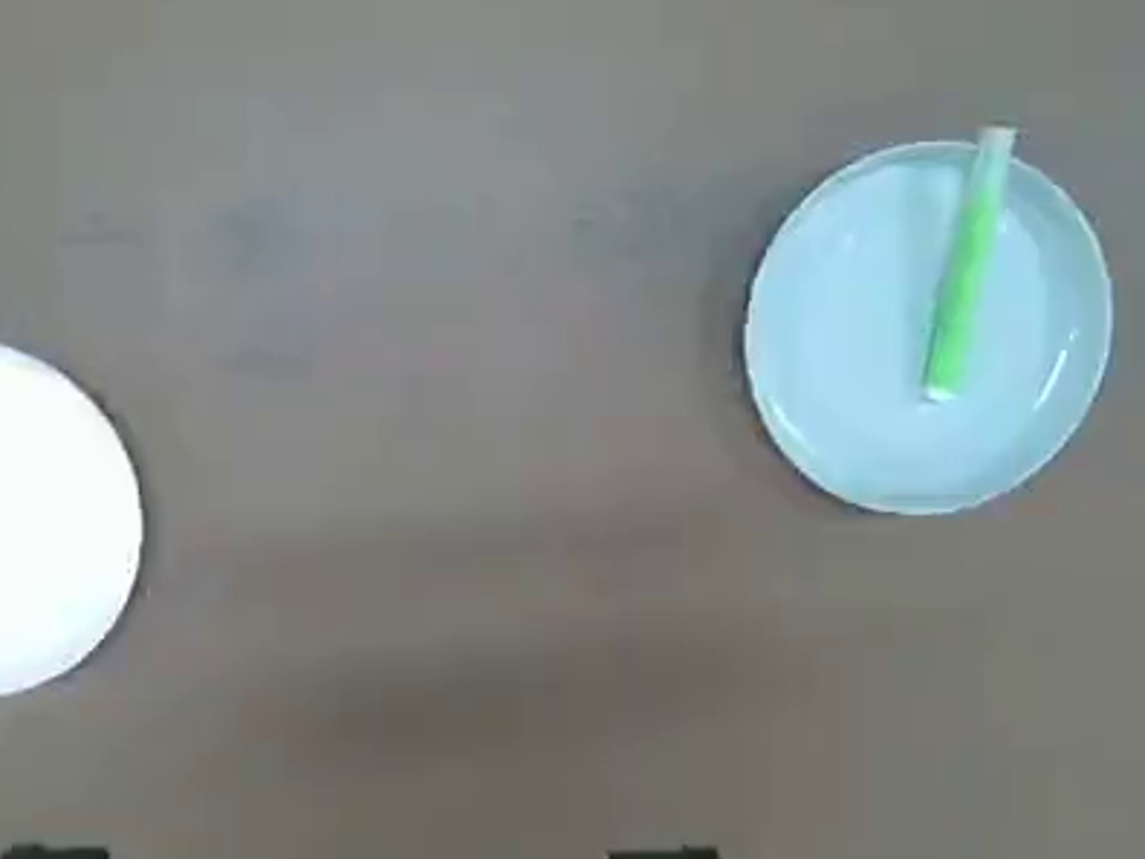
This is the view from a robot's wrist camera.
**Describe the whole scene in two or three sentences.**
The view looks down on a plain grey-brown surface. On the right is a pale blue round plate with a bright green stick, probably a marker, lying across it. A round white object is partly cut off at the left edge, and two small dark tips show along the bottom edge.

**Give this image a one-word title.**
Tableware

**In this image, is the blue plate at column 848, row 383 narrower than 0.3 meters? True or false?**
true

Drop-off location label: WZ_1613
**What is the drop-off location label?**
The drop-off location label is WZ_1613.

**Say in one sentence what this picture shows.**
A green marker-like stick rests on a pale blue plate on a grey-brown surface, with part of a round white object at the left edge.

